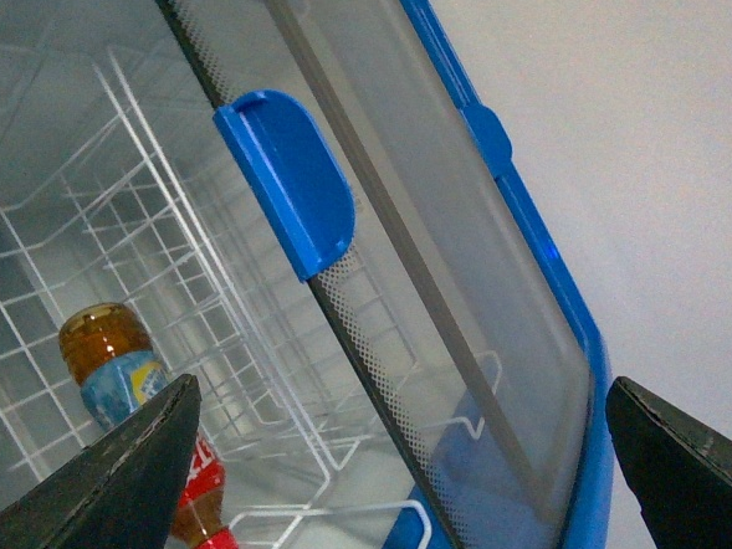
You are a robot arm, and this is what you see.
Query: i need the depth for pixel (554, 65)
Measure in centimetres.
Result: 52.7
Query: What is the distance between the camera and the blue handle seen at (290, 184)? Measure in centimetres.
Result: 20.3
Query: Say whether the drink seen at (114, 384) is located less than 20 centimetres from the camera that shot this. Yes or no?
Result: No
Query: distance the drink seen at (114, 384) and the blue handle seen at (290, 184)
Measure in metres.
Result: 0.251
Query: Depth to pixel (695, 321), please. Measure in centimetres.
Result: 53.0
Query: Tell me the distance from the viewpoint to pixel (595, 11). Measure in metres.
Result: 0.500
